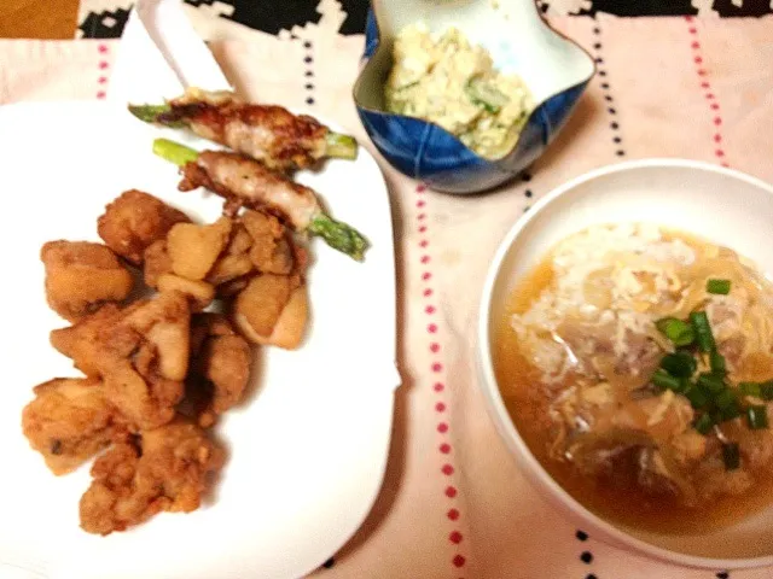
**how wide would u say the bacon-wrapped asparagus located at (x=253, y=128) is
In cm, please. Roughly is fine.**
2 centimeters

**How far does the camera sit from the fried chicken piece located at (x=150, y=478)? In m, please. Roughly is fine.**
0.41 meters

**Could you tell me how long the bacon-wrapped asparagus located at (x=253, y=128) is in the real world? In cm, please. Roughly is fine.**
10 centimeters

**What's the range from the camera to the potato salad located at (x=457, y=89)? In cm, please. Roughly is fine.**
47 centimeters

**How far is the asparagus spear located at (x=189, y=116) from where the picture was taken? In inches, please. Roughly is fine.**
18 inches

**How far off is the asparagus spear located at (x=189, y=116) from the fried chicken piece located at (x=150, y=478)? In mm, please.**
154 millimeters

